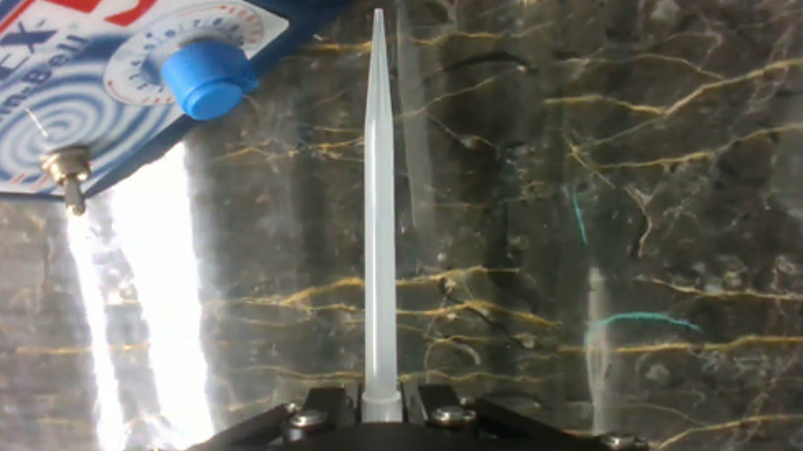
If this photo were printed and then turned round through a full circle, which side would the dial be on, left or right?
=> left
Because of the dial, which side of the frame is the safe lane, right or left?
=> right
